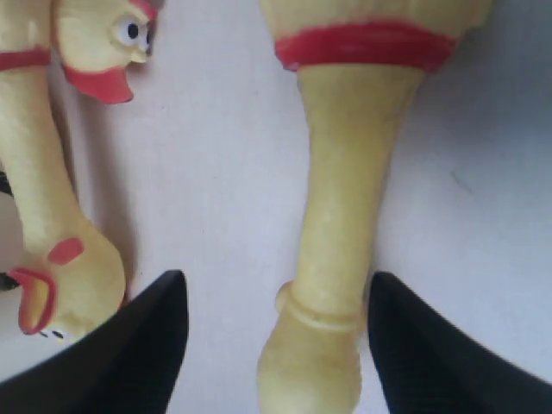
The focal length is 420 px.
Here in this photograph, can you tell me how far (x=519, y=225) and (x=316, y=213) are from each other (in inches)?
2.89

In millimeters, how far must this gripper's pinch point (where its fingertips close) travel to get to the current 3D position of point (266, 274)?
84

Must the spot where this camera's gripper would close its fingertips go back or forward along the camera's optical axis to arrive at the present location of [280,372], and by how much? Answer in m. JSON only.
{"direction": "forward", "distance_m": 0.020}

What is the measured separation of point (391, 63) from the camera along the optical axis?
0.385 feet

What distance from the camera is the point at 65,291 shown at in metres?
0.207

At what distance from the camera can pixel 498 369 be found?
7.2 centimetres

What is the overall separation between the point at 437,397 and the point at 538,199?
0.099 m

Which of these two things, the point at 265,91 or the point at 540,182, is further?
the point at 265,91

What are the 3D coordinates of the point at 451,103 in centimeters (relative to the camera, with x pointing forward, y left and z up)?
(15.4, -6.4, 3.0)

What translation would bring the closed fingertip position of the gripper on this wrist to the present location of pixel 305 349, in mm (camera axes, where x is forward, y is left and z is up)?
(20, -8, -21)

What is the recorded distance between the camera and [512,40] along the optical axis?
0.143m

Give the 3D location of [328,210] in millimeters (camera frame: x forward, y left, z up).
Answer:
(132, -17, -7)

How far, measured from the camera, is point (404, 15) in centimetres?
11.2

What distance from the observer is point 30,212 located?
20.5 cm

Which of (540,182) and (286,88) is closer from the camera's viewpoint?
(540,182)

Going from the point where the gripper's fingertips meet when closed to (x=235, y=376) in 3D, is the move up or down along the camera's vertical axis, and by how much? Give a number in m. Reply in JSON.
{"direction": "down", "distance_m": 0.065}

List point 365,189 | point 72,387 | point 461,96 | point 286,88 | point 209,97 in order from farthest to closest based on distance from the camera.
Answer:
1. point 209,97
2. point 286,88
3. point 461,96
4. point 365,189
5. point 72,387

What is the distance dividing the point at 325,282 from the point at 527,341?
0.077 m

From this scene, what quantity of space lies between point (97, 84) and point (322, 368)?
0.545 feet

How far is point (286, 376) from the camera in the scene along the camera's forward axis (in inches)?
5.43

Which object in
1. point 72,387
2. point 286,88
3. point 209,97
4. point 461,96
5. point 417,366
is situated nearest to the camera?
point 72,387

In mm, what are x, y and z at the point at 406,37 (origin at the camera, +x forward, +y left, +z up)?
(114, -35, 40)

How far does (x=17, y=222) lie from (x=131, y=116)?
83mm

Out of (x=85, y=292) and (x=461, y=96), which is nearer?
(x=461, y=96)

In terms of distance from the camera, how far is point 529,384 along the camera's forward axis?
0.067 m

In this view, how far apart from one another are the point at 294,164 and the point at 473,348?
0.119 meters

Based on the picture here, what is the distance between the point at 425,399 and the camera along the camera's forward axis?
8.0 centimetres
